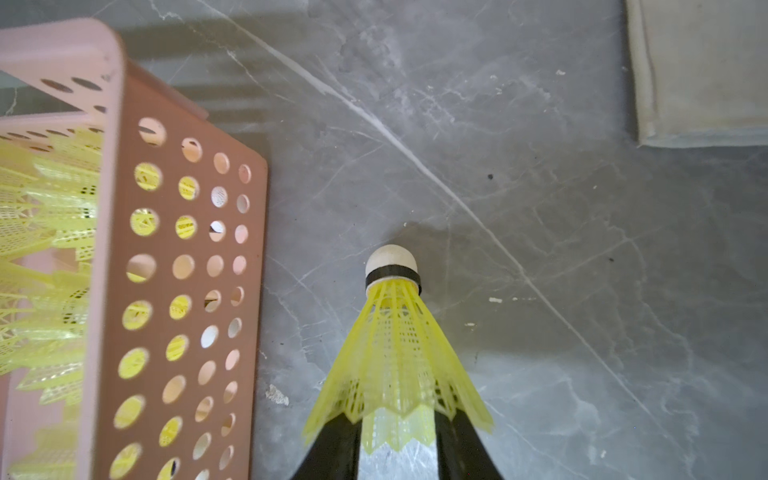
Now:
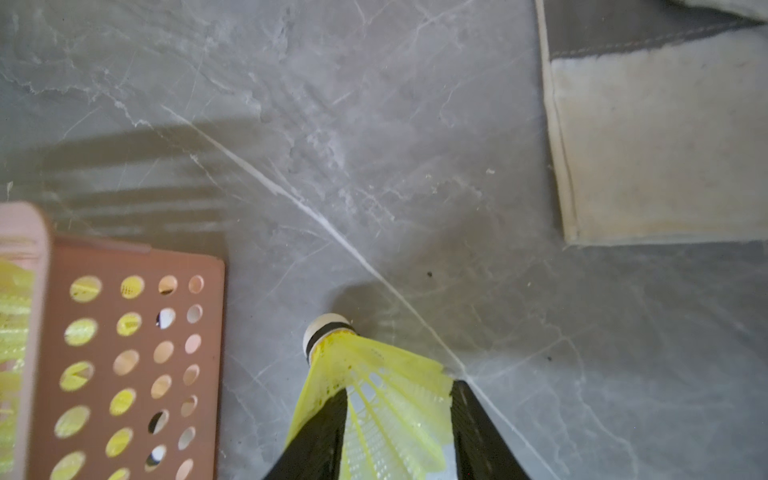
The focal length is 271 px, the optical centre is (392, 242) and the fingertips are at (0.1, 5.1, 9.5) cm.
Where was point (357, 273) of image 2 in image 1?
[412, 176]
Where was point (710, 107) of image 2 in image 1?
out of view
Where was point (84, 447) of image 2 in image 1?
[151, 299]
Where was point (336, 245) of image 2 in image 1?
[390, 147]
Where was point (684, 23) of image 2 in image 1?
out of view
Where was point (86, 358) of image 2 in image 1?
[152, 206]
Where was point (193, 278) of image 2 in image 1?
[242, 165]
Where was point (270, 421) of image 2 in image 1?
[314, 322]
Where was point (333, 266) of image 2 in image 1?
[386, 168]
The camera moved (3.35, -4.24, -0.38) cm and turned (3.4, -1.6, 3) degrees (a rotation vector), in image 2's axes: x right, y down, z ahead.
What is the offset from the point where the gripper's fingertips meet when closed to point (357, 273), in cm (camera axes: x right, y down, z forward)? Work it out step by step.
In image 1: (412, 176)
Lens distortion: small
Without the rotation = (412, 176) rotated by (-3.4, 1.6, -3) degrees = (416, 192)
Shift in y = 192 - 273 = -81 px
Pixels from centre = 192 - 242 = -50 px
Depth = (focal length × move down - pixels from centre × move ahead) / shift = (271 × (-4.24) - (-50) × (-0.38)) / (-81) = (-1149.04 - 19) / (-81) = -1168.04 / (-81) = 14.4 cm
Right of the camera = (x - centre x) × depth / focal length = (357 - 392) × 14.4 / 271 = -1.9 cm
Down from the camera = (y - centre y) × depth / focal length = (273 - 242) × 14.4 / 271 = 1.6 cm
From the fingertips = (right, down, depth) - fingertips = (-1.9, 1.6, 14.4) - (0.1, 5.1, 9.5) = (-2.0, -3.5, 4.9) cm
Between the fingers? no
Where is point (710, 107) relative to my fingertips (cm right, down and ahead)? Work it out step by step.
In image 1: out of view, so can't triangulate
Depth by eye ≈ 12.0 cm
Right of the camera ≈ 14.2 cm
Down from the camera ≈ -5.6 cm
From the fingertips = (right, down, depth) - fingertips = (14.2, -5.6, 12.0) - (0.1, 5.1, 9.5) = (14.1, -10.7, 2.5) cm
Between the fingers? no
